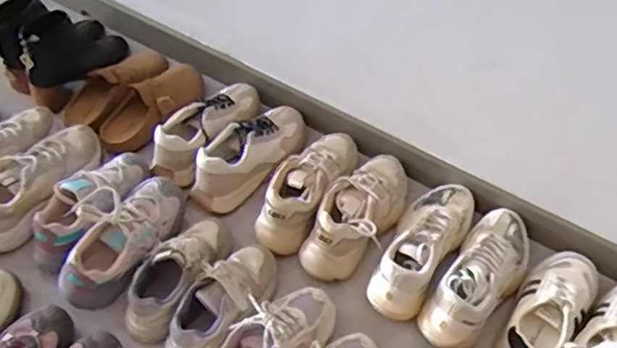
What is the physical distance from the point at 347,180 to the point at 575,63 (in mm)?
371

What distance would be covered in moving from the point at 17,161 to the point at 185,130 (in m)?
0.279

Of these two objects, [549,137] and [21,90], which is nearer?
[549,137]

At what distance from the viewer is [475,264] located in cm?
84.2

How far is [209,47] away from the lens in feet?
3.805

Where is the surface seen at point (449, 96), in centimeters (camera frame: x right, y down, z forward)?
(22.7, -12.5, 93.3)

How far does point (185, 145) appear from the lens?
977mm

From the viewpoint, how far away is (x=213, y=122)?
1013mm

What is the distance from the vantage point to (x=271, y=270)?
0.891 m

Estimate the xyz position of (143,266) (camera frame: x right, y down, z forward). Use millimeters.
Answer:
(-241, 135, 847)

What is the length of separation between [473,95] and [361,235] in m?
0.284

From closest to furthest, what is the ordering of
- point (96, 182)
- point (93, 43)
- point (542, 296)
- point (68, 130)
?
point (542, 296) < point (96, 182) < point (68, 130) < point (93, 43)

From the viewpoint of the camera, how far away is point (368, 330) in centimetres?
90.9

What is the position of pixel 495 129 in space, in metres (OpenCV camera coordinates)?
(0.302, -0.072, 0.936)

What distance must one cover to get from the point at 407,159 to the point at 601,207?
13.14 inches

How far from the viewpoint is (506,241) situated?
91.6 cm

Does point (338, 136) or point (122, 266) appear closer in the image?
point (122, 266)

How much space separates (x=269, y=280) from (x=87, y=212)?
0.948 feet

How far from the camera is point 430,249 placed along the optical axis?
33.75 inches

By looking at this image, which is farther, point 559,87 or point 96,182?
point 96,182

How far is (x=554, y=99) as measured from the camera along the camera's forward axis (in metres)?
0.854

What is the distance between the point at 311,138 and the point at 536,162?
0.393 metres

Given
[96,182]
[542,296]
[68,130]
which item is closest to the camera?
[542,296]
